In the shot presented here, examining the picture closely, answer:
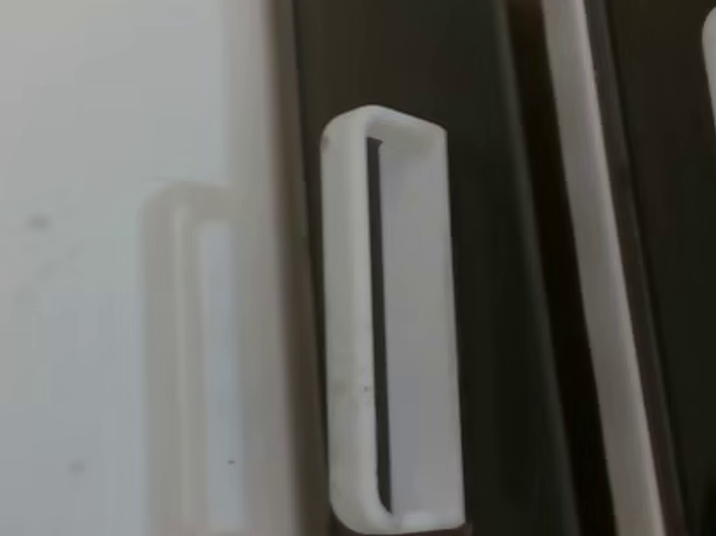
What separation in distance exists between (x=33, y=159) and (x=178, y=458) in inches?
3.39

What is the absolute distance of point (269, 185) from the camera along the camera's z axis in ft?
1.049

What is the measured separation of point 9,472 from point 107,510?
27mm

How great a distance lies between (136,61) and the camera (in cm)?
29.4

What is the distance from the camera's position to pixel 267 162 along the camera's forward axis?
0.321m

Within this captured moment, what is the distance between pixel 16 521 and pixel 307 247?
0.118 m

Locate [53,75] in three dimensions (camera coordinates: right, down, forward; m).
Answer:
(-0.079, -0.050, 0.274)

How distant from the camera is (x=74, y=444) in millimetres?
258

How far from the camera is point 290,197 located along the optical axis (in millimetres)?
324

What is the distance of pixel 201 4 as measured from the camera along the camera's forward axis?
0.316 meters

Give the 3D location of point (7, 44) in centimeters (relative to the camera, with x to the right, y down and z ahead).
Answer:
(-8.9, -5.7, 26.7)

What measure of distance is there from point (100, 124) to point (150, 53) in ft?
0.097

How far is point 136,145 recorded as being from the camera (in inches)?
11.36

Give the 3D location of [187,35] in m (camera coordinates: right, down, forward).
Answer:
(-0.050, -0.068, 0.309)

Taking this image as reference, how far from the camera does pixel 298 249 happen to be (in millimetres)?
323

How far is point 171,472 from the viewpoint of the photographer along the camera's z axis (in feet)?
0.903
